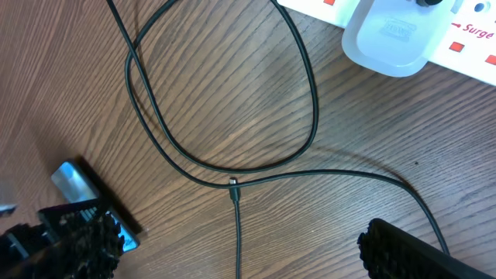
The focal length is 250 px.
<question>If the socket at (463, 53) were shoved to the left across the picture, would it head toward the middle or the edge?</question>
<answer>the middle</answer>
<question>Turning the camera which way, left or right, would fail to move the phone at (73, 181) toward the centre of the frame?</question>
<answer>right</answer>
<question>Should a planner that only sees the right half of the picture be able to grasp the socket at (463, 53)?</question>
<answer>yes</answer>
<question>If this image loads line by line from the bottom up, which of the socket at (463, 53) or the phone at (73, 181) appears on screen first?</question>
<answer>the phone</answer>
<question>Suppose you trimmed away the left half of the picture. Would most of the phone at (73, 181) remain?</question>
<answer>no</answer>
